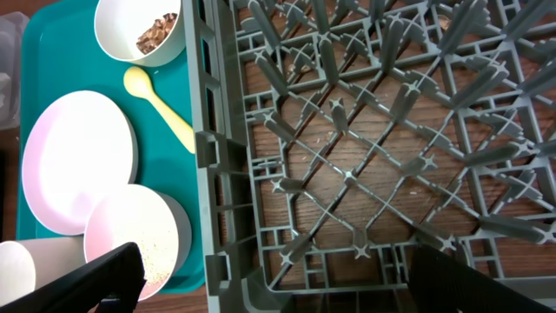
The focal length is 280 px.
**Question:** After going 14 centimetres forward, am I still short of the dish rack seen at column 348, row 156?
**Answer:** yes

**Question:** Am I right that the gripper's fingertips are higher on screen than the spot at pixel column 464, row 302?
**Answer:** yes

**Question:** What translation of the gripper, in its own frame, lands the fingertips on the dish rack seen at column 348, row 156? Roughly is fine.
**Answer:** 7 centimetres right / 5 centimetres down / 19 centimetres forward

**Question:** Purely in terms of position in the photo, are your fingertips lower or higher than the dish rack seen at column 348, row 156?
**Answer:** lower

